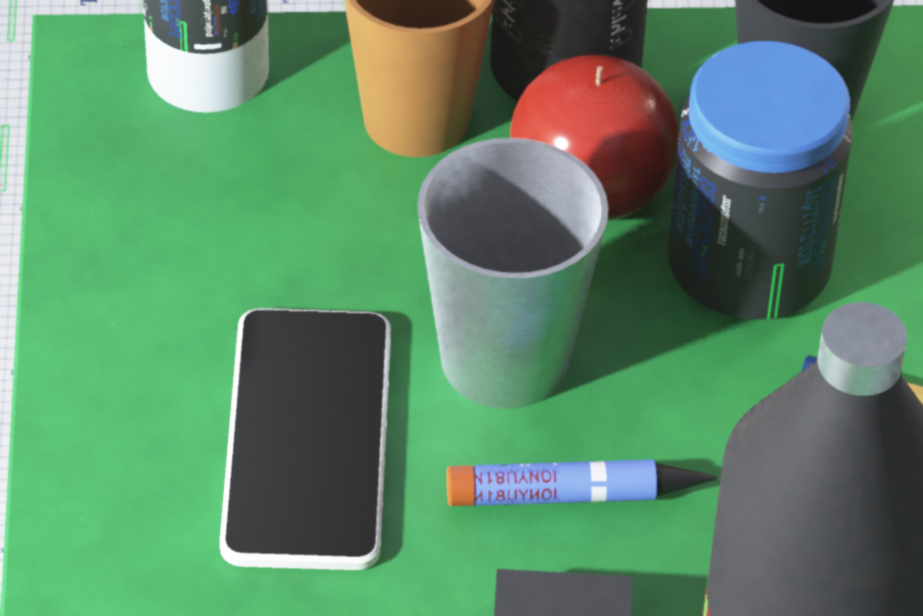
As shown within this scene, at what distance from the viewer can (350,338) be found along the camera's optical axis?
1.659 m

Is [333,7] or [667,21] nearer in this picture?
[667,21]

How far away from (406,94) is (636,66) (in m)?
0.110

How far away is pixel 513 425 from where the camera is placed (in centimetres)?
163.8

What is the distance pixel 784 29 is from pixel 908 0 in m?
1.371

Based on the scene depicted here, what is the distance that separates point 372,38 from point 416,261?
0.352 feet

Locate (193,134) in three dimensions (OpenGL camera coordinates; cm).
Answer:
(-13.1, 8.5, -175.3)

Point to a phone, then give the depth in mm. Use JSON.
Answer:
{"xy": [307, 440], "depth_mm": 1619}

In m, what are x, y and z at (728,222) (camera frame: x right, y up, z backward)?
(0.121, 0.039, -1.631)

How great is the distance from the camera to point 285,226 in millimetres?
1715

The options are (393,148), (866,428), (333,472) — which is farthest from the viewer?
(393,148)

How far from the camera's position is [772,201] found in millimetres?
1615

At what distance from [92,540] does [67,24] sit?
0.325 m

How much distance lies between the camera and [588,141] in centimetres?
166.8

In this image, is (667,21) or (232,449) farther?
(667,21)

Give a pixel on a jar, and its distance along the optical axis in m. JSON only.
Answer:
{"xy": [760, 180], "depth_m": 1.608}

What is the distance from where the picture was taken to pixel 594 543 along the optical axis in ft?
5.234

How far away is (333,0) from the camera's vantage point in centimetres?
301.7

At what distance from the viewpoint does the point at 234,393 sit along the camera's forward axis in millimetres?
1638
